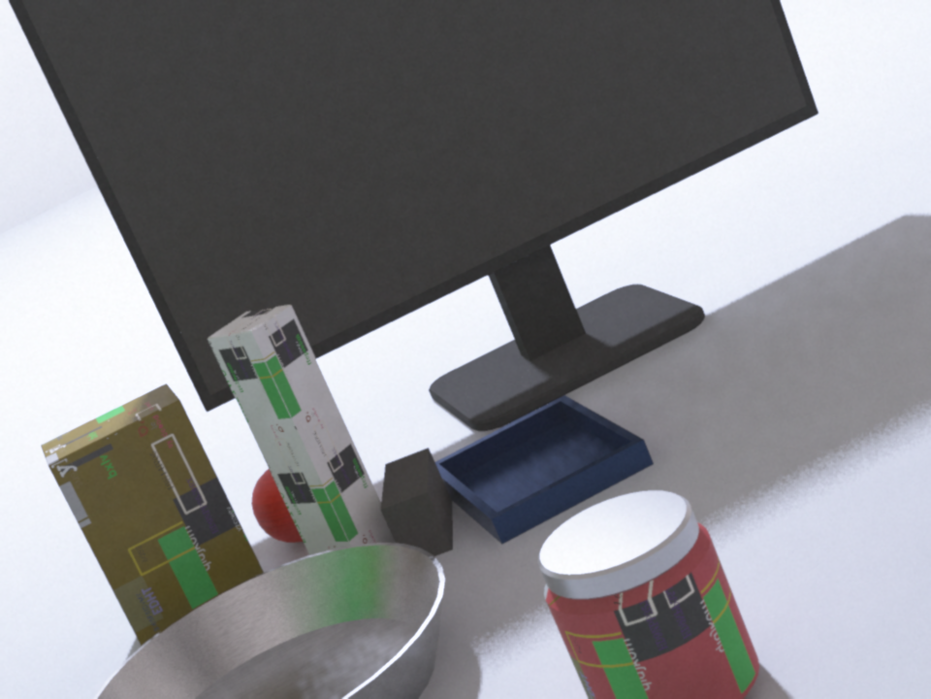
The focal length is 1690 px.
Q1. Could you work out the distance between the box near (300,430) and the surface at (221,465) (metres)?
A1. 0.43 metres.

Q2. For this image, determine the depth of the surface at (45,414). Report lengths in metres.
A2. 2.01 metres.

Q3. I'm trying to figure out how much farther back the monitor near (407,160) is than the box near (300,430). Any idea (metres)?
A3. 0.23 metres.

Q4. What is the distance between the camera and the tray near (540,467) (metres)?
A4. 1.24 metres.

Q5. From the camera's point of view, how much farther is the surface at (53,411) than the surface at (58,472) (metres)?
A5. 0.85 metres.

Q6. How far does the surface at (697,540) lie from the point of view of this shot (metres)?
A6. 0.84 metres.

